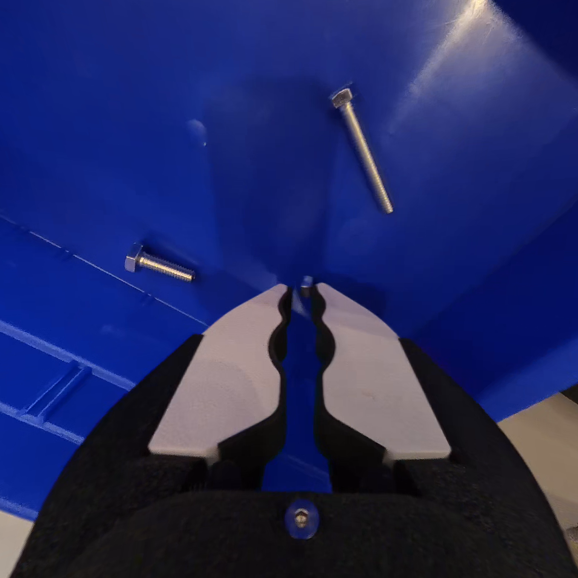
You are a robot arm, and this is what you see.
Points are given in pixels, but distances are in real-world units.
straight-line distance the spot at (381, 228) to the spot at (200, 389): 9.3 centimetres
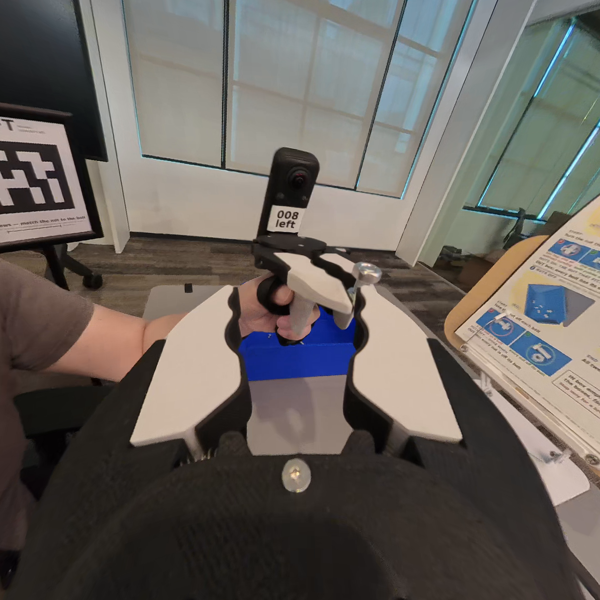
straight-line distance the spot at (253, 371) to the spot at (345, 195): 301.4 centimetres
